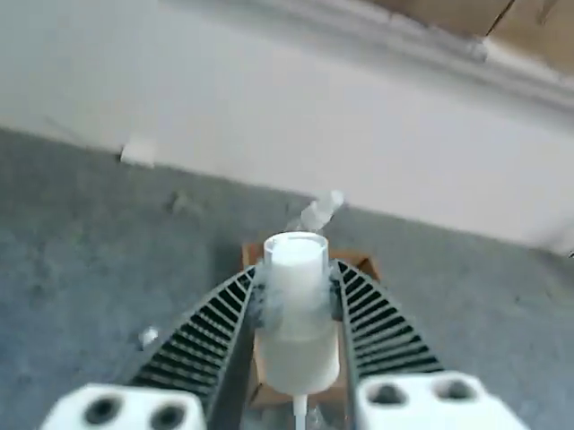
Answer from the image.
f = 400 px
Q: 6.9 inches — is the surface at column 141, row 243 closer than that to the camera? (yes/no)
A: No.
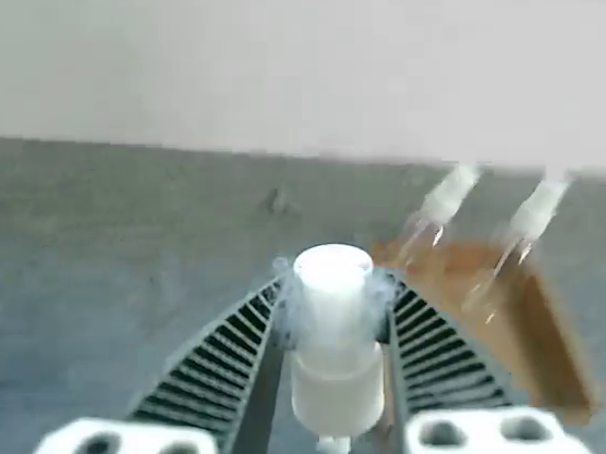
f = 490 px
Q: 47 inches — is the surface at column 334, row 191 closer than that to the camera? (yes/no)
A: Yes.
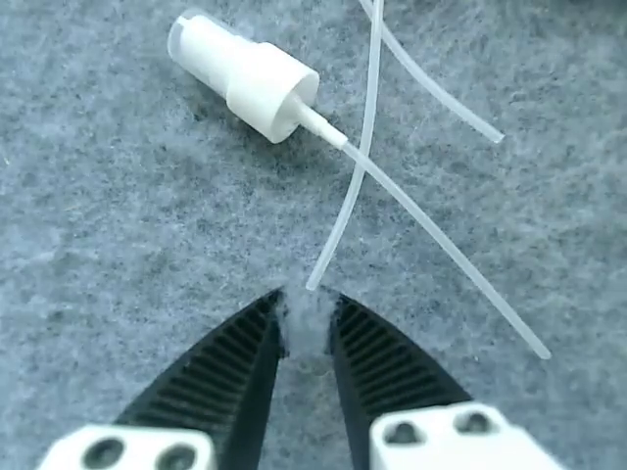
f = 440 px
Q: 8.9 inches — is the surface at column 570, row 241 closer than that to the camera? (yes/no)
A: Yes.
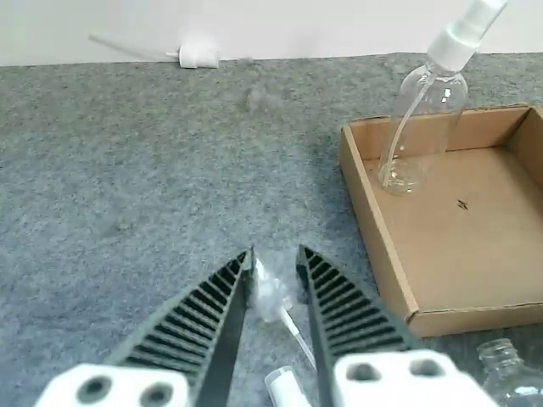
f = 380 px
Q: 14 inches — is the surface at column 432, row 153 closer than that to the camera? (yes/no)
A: Yes.
